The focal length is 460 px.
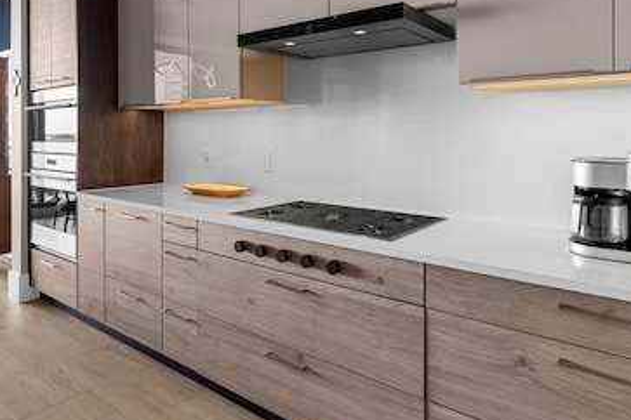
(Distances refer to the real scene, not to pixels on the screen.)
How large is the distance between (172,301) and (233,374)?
52cm

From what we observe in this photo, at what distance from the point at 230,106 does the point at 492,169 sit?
1.66 meters

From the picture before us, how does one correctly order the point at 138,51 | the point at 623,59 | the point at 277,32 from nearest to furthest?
the point at 623,59
the point at 277,32
the point at 138,51

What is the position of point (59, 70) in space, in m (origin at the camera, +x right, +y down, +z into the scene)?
(-1.67, -0.94, 3.06)

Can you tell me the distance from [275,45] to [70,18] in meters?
1.70

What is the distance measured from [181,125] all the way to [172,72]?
63cm

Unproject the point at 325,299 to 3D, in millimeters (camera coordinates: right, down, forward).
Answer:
(45, 312, 1724)

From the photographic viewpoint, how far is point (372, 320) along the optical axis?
1600mm

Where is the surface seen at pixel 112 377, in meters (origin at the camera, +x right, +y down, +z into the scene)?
(-1.00, 0.81, 2.51)

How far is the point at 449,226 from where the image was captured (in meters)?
1.82

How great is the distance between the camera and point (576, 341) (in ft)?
3.90

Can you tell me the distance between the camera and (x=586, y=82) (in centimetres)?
145

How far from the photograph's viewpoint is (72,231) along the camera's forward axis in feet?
10.3

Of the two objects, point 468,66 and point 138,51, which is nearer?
point 468,66

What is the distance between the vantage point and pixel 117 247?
2745 millimetres

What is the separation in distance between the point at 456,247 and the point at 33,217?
3209 mm

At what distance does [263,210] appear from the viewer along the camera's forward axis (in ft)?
7.19

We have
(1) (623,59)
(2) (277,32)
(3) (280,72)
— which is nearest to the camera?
(1) (623,59)

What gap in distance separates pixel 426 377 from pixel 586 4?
1.25 meters

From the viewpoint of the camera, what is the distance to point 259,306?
6.47 feet

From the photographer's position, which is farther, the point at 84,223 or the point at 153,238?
the point at 84,223

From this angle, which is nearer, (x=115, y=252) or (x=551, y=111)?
(x=551, y=111)

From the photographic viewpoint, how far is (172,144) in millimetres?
3340
